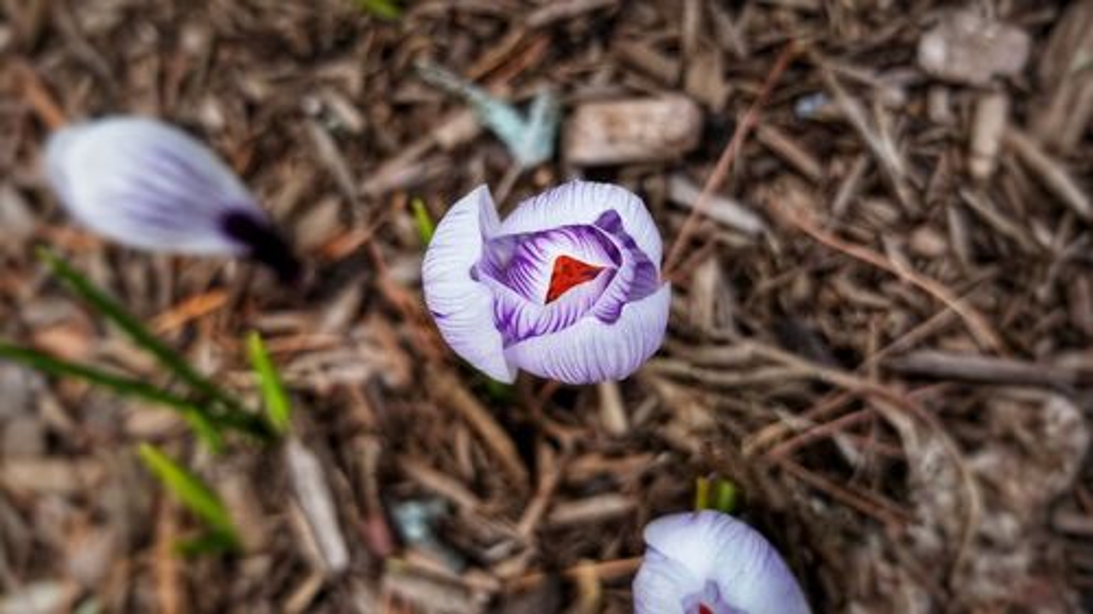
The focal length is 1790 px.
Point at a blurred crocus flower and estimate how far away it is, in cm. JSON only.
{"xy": [160, 193], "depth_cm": 30.0}
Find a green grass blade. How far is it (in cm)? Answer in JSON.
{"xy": [136, 331], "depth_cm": 29.0}
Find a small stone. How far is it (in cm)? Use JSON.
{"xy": [632, 130], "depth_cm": 30.0}
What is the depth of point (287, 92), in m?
0.322
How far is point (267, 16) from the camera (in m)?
0.325
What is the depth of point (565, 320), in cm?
24.6
